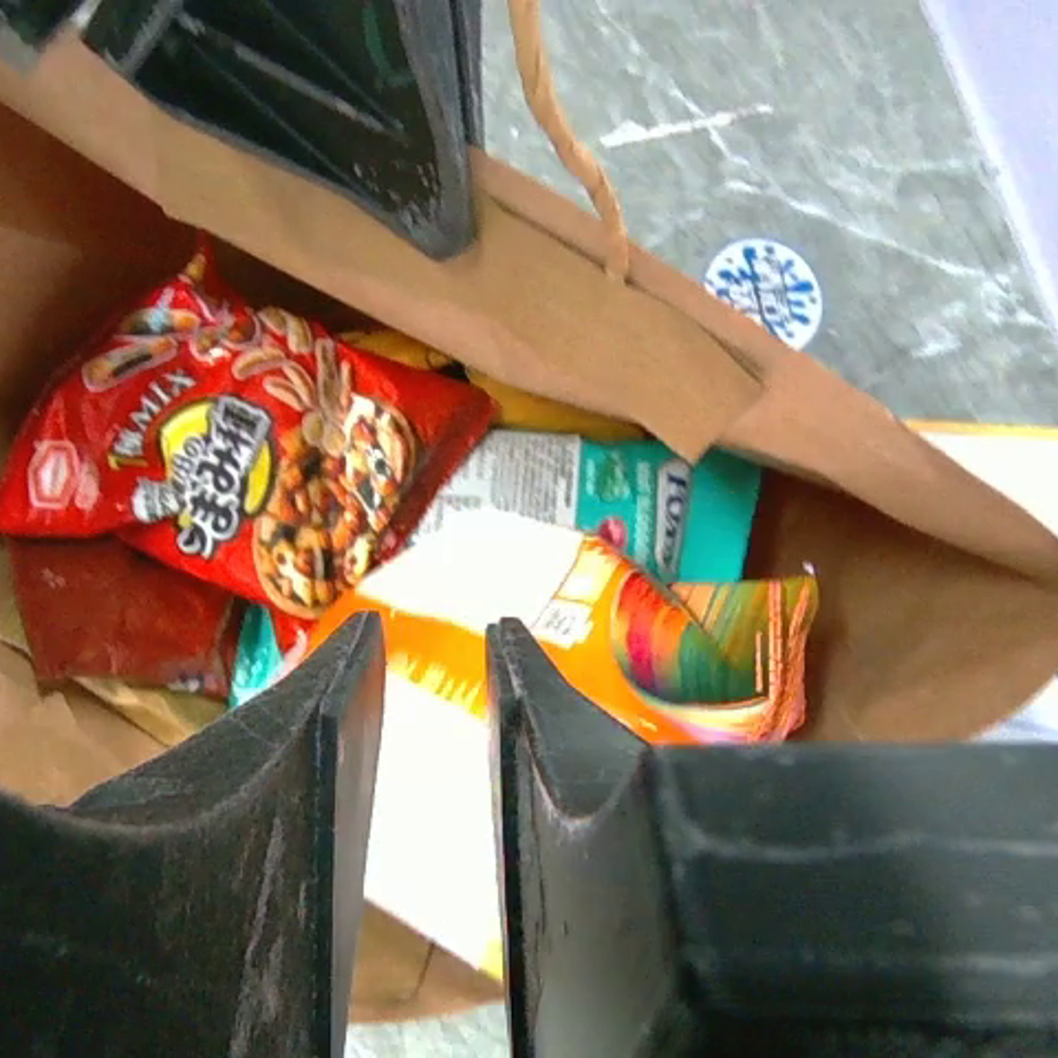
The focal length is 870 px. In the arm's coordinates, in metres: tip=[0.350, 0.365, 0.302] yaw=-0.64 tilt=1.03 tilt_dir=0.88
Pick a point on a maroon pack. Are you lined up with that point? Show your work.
Maroon pack: pixel (111, 620)
Going straight down, the gripper lands at: (427, 631)
Offset right in the image ≈ -0.094 m
Offset up in the image ≈ 0.002 m
Image right, in the arm's axes = (cos(yaw), sin(yaw)) = (cos(-0.64), sin(-0.64)) = (0.802, -0.597)
Image up, in the arm's axes = (-sin(yaw), cos(yaw)) = (0.597, 0.802)
Move = offset right × image right + offset up × image up = -0.094 × (0.802, -0.597) + 0.002 × (0.597, 0.802) = (-0.074, 0.058) m
Goal = tip + move = (0.350, 0.365) + (-0.074, 0.058) = (0.276, 0.423) m
Length of the move = √((-0.074)² + 0.058²) = 0.094 m
Lined up (within 0.02 m)? 0.094 ≥ 0.02, so no
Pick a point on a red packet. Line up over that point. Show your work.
Red packet: pixel (221, 472)
Going straight down, the gripper lands at: (427, 631)
Offset right in the image ≈ -0.060 m
Offset up in the image ≈ 0.045 m
Image right, in the arm's axes = (cos(yaw), sin(yaw)) = (cos(-0.64), sin(-0.64)) = (0.802, -0.597)
Image up, in the arm's axes = (-sin(yaw), cos(yaw)) = (0.597, 0.802)
Move = offset right × image right + offset up × image up = -0.060 × (0.802, -0.597) + 0.045 × (0.597, 0.802) = (-0.021, 0.072) m
Goal = tip + move = (0.350, 0.365) + (-0.021, 0.072) = (0.329, 0.437) m
Length of the move = √((-0.021)² + 0.072²) = 0.075 m
Lined up before the move (within 0.02 m)? 0.075 ≥ 0.02, so no
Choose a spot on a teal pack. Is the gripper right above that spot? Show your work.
Teal pack: pixel (629, 497)
Going straight down, the gripper lands at: (427, 631)
Offset right in the image ≈ 0.070 m
Offset up in the image ≈ 0.047 m
Image right, in the arm's axes = (cos(yaw), sin(yaw)) = (cos(-0.64), sin(-0.64)) = (0.802, -0.597)
Image up, in the arm's axes = (-sin(yaw), cos(yaw)) = (0.597, 0.802)
Move = offset right × image right + offset up × image up = 0.070 × (0.802, -0.597) + 0.047 × (0.597, 0.802) = (0.084, -0.004) m
Goal = tip + move = (0.350, 0.365) + (0.084, -0.004) = (0.434, 0.361) m
Length of the move = √(0.084² + (-0.004)²) = 0.084 m
Lined up (within 0.02 m)? 0.084 ≥ 0.02, so no
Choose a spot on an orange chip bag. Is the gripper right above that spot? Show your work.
Orange chip bag: pixel (684, 640)
Going straight down, the gripper lands at: (427, 631)
Offset right in the image ≈ 0.065 m
Offset up in the image ≈ -0.002 m
Image right, in the arm's axes = (cos(yaw), sin(yaw)) = (cos(-0.64), sin(-0.64)) = (0.802, -0.597)
Image up, in the arm's axes = (-sin(yaw), cos(yaw)) = (0.597, 0.802)
Move = offset right × image right + offset up × image up = 0.065 × (0.802, -0.597) + (-0.002) × (0.597, 0.802) = (0.051, -0.040) m
Goal = tip + move = (0.350, 0.365) + (0.051, -0.040) = (0.401, 0.325) m
Length of the move = √(0.051² + (-0.040)²) = 0.065 m
Lined up (within 0.02 m)? 0.065 ≥ 0.02, so no
